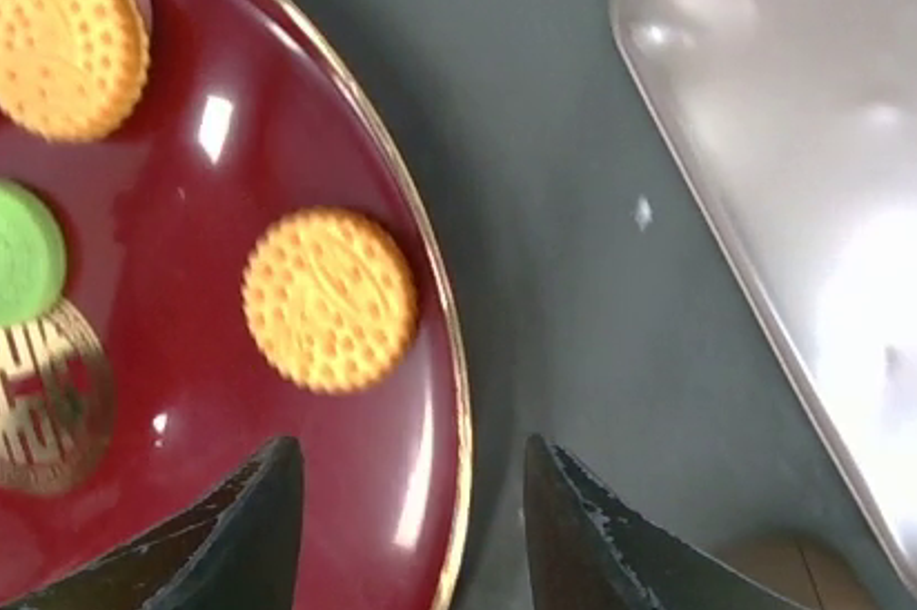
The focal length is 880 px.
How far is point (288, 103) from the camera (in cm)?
23.3
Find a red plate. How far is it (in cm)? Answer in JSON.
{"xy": [252, 128], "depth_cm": 23.7}
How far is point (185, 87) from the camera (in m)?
0.240
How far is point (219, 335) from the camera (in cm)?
25.1
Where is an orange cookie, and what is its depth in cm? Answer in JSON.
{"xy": [328, 290], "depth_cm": 22.9}
